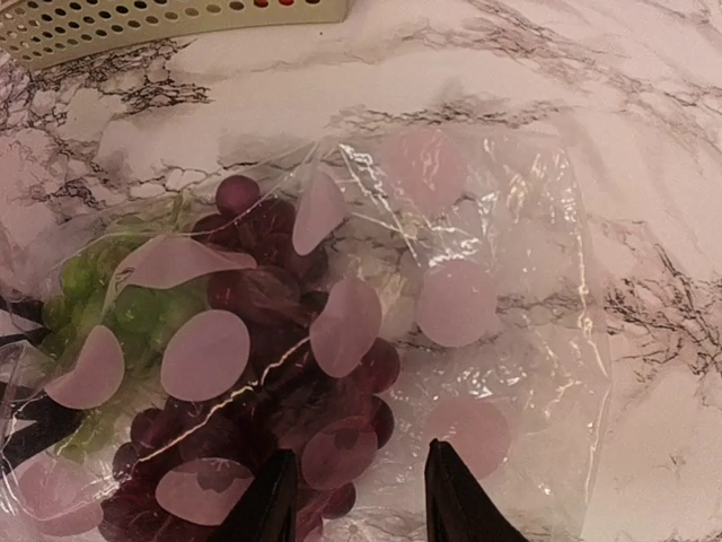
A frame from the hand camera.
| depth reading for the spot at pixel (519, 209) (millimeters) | 169 |
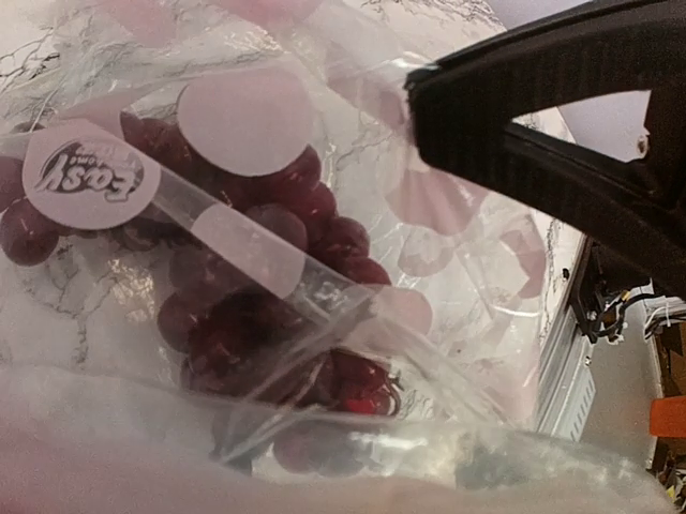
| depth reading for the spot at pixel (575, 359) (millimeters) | 295 |
